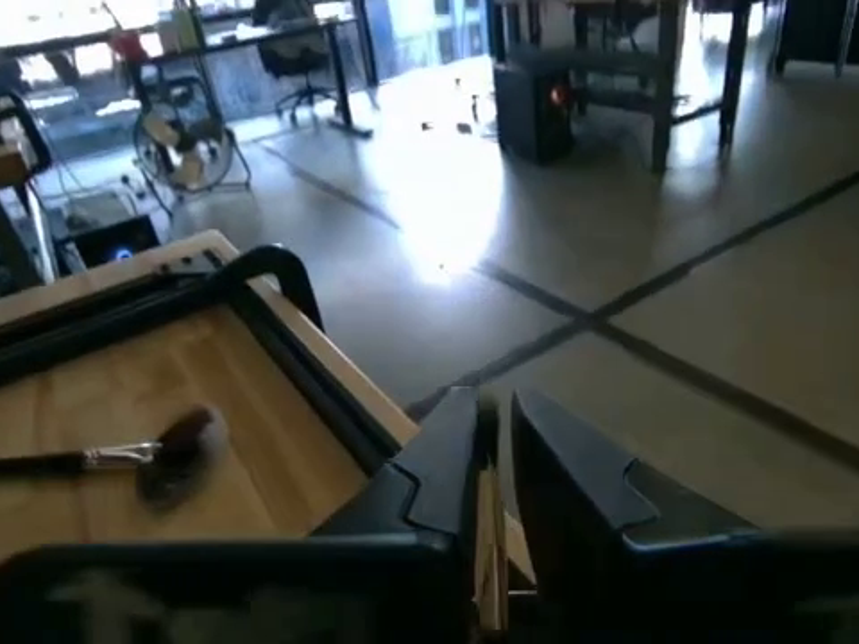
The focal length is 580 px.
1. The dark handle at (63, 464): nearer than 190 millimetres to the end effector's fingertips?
no
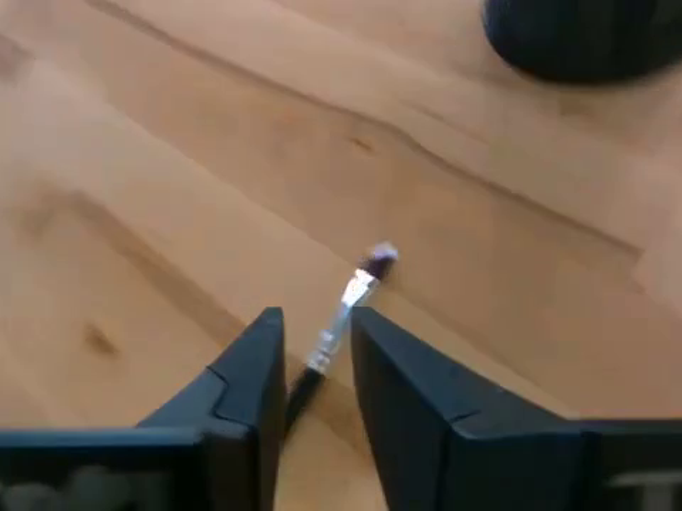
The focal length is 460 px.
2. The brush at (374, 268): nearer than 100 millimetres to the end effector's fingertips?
yes
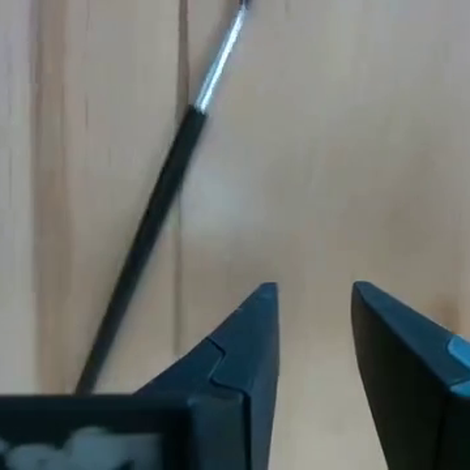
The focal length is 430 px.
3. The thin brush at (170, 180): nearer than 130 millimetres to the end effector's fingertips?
yes
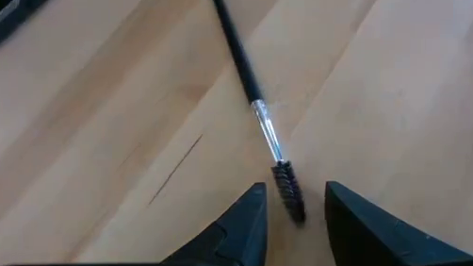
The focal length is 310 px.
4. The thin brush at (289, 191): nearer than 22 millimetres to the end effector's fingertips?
yes
